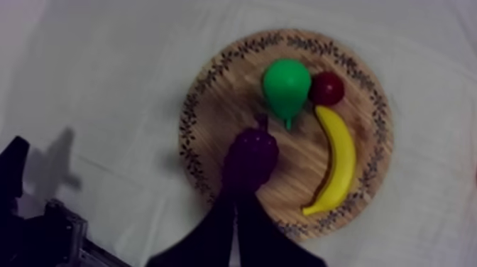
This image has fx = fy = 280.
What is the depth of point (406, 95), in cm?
35.7
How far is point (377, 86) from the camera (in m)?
0.354
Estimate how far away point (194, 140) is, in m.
0.388
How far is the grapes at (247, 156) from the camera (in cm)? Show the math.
True size ≈ 6.3 cm
Endpoints: (229, 147), (273, 170)
Size in pixels = √((273 - 229)² + (170 - 147)²) = 50 px
Depth = focal length · true size / size in pixels = 280 · 6.3 / 50 = 35.3 cm
